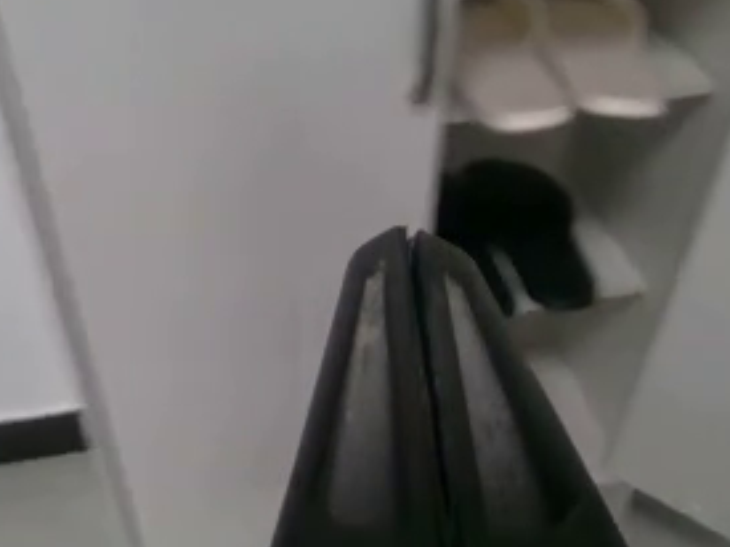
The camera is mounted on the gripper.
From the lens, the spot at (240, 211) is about 50.6 cm away.
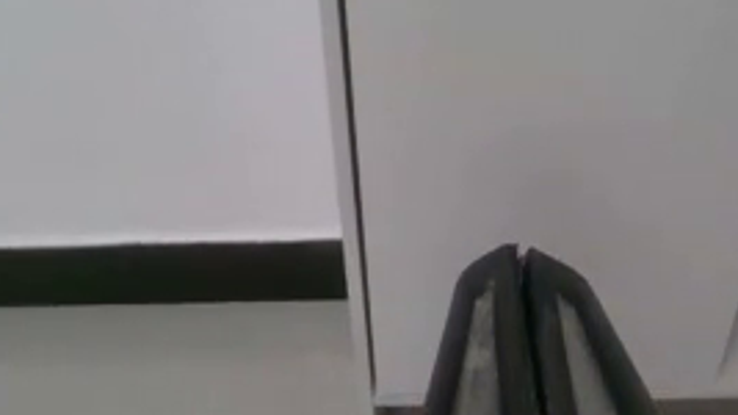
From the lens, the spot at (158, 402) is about 78.9 cm away.
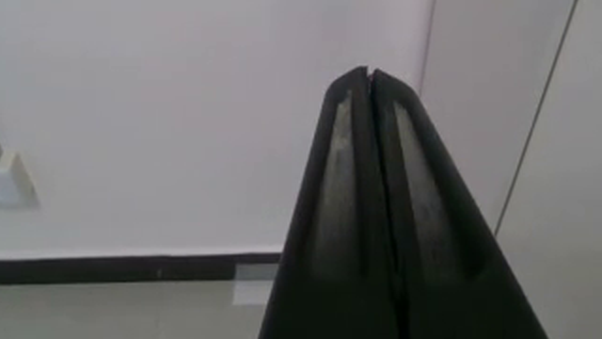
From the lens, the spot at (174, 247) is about 94.3 cm away.
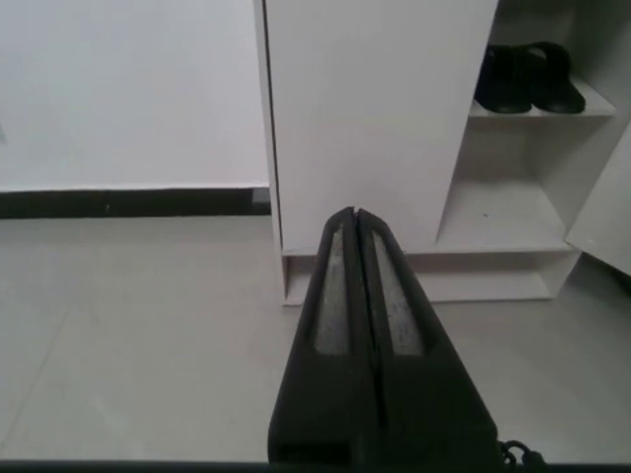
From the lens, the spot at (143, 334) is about 70.9 cm away.
